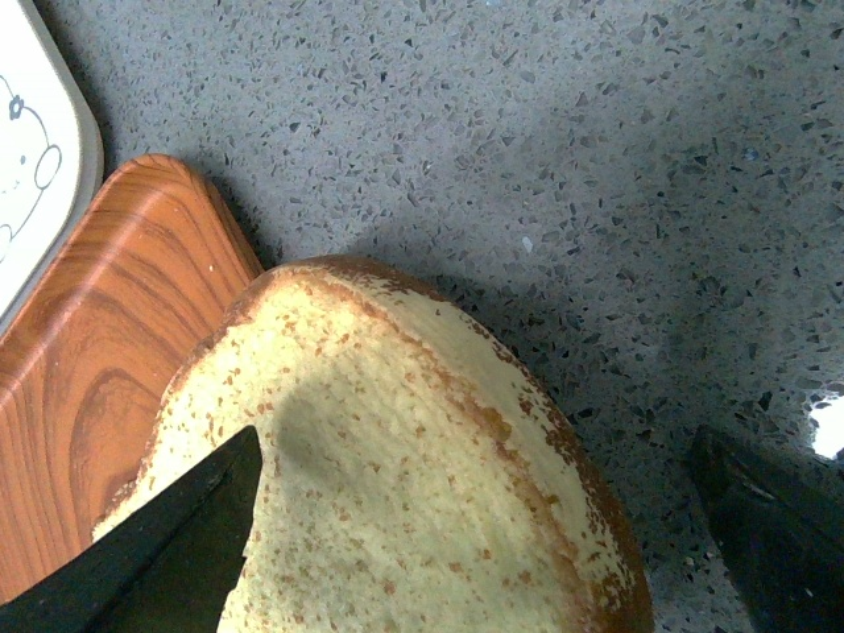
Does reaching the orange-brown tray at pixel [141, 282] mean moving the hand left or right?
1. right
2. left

2. left

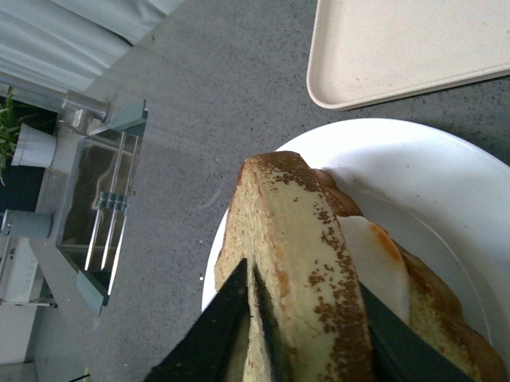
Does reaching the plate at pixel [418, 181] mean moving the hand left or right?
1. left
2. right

2. right

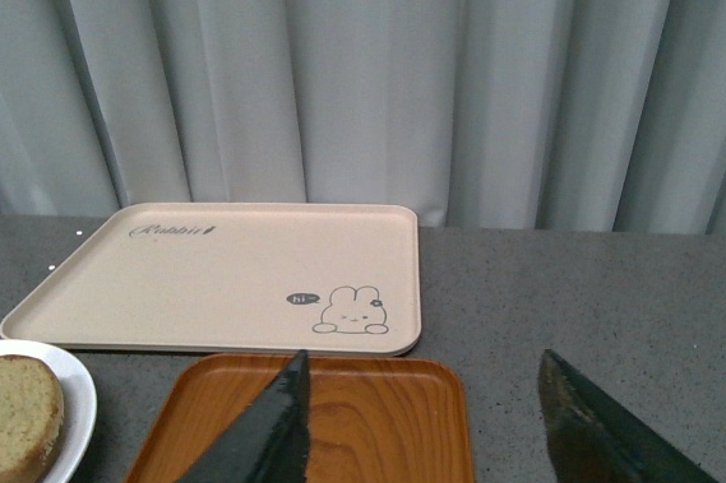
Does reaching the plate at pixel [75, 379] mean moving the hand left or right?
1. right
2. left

2. left

